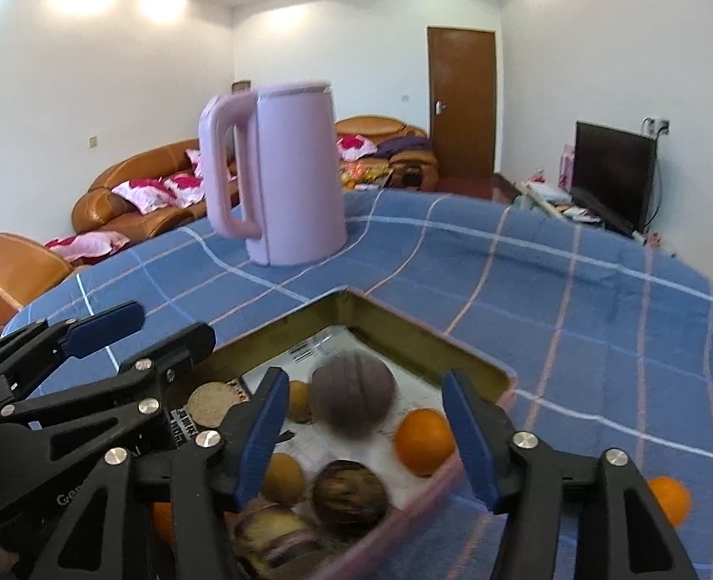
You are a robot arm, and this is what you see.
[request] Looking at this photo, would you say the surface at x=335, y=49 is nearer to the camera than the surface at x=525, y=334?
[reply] no
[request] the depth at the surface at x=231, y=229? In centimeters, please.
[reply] approx. 33.6 cm
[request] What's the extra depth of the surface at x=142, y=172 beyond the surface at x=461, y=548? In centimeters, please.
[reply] approx. 201.1 cm
